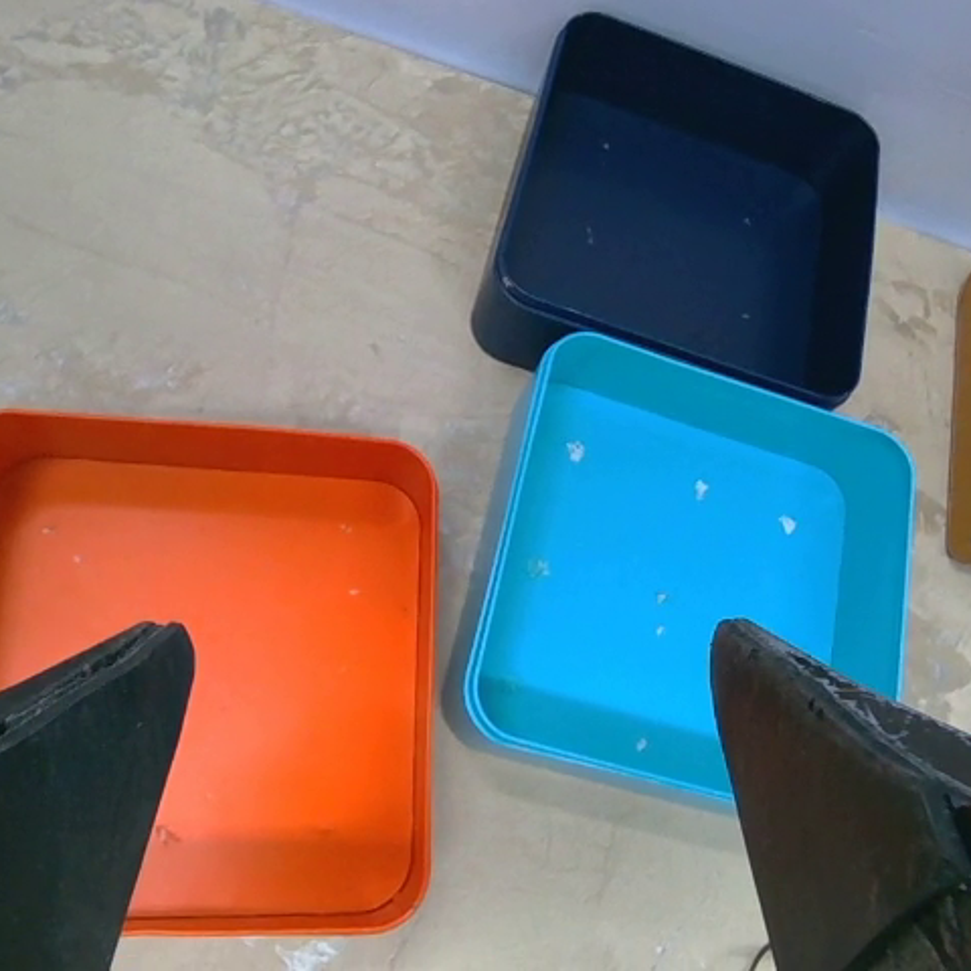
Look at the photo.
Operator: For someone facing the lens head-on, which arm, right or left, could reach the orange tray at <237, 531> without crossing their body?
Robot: Right
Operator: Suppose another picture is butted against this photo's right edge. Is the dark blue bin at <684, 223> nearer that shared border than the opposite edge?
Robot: Yes
